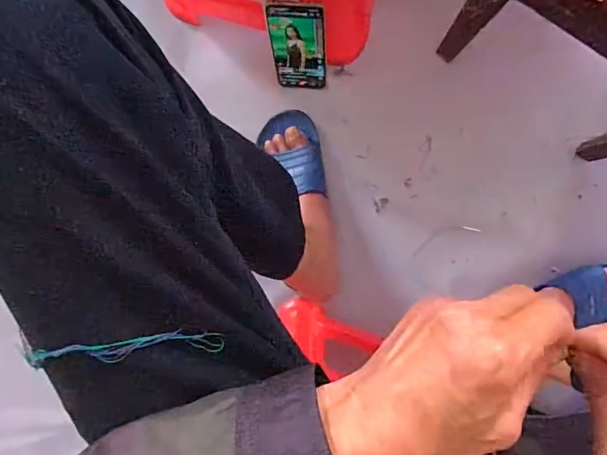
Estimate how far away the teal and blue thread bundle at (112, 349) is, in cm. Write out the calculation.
Edge pixels: (23, 352), (225, 345)
True size ~ 12.2 cm
Size in the image = sqrt((225 - 23)**2 + (352 - 345)**2) = 202 px
Focal length ~ 460 px
Distance from the camera = focal length * true size / size in the image = 460 * 12.2 / 202 = 27.8 cm
